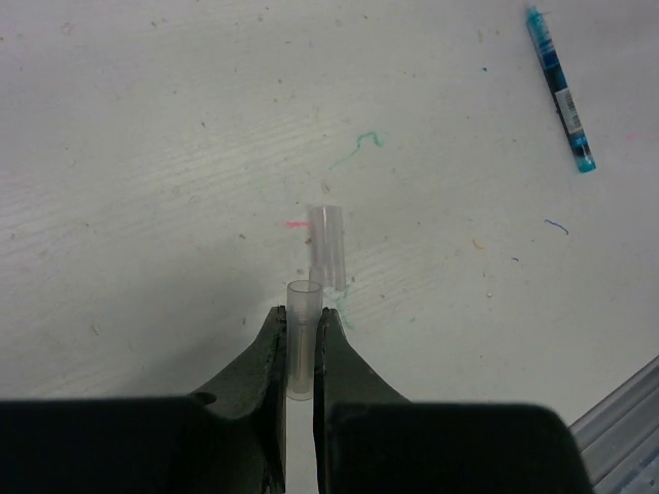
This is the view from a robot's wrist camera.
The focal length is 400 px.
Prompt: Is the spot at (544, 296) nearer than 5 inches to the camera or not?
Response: No.

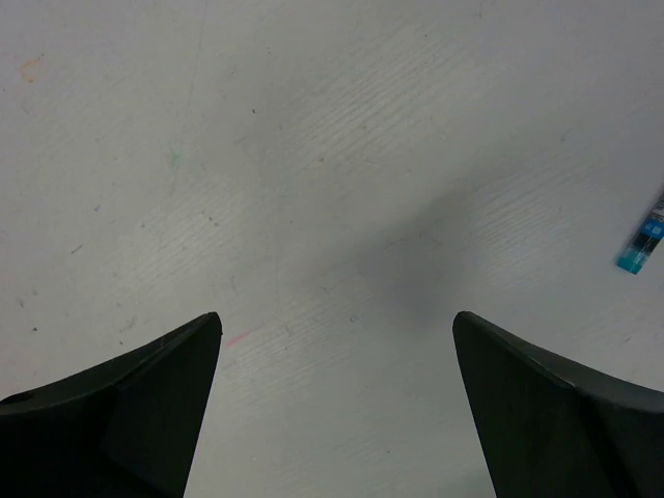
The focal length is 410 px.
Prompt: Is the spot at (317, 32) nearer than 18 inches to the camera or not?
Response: Yes.

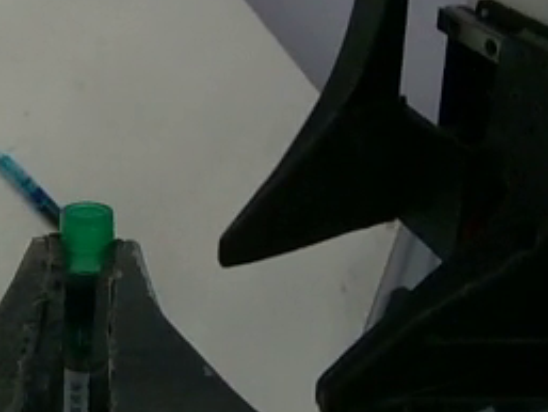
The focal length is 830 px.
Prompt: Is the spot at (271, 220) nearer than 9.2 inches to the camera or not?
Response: No.

